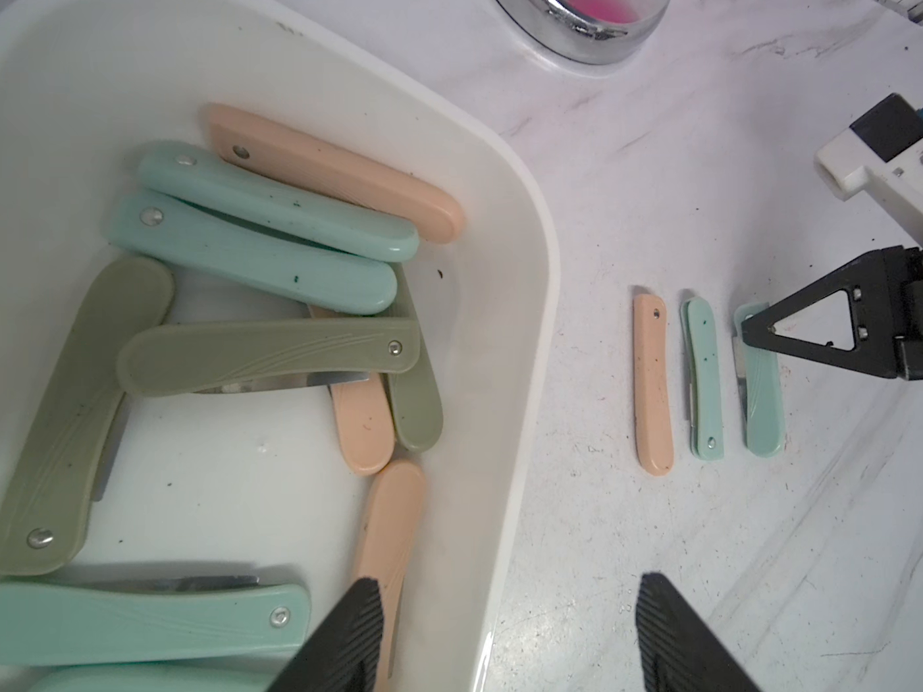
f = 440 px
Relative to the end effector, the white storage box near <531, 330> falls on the right.
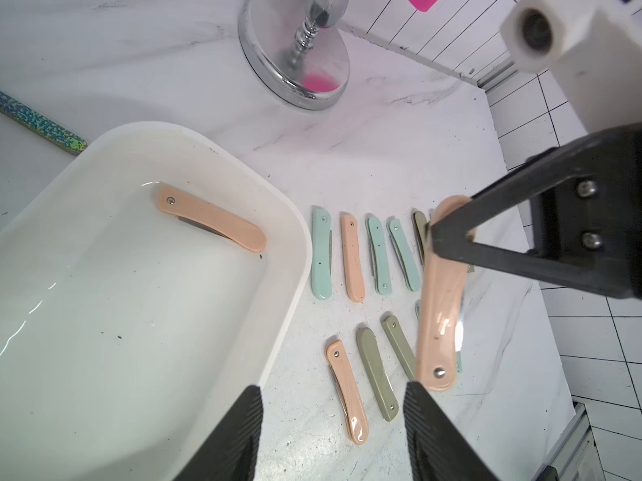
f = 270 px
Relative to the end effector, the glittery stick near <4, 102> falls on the left.
